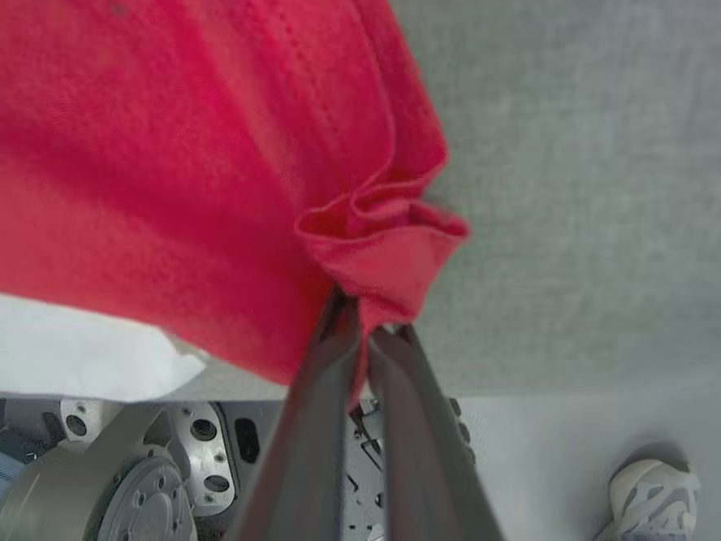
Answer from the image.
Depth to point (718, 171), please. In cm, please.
around 8.0 centimeters

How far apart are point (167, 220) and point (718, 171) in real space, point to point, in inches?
around 4.8 inches

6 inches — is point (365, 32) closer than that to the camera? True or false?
true

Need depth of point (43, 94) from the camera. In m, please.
around 0.081 meters

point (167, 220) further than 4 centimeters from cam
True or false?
true

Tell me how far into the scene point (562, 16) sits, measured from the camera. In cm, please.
around 6.9 centimeters

